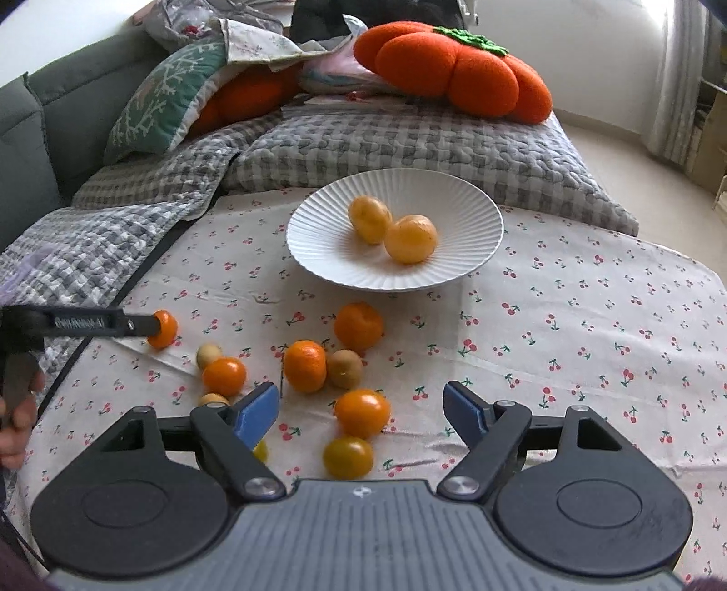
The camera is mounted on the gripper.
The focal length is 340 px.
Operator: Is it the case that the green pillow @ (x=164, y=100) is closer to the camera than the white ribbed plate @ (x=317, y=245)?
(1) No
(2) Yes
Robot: 1
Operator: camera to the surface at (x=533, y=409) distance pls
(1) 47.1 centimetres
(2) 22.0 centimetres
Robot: 2
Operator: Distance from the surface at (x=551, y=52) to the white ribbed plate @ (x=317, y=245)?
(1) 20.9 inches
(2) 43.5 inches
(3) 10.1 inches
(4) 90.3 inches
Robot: 4
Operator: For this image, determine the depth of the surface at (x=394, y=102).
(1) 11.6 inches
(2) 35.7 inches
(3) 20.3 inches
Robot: 3
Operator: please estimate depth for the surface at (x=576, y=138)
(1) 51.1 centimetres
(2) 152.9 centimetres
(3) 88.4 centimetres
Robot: 2
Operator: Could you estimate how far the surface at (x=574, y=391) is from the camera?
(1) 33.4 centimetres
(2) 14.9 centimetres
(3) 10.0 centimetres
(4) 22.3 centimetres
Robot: 4
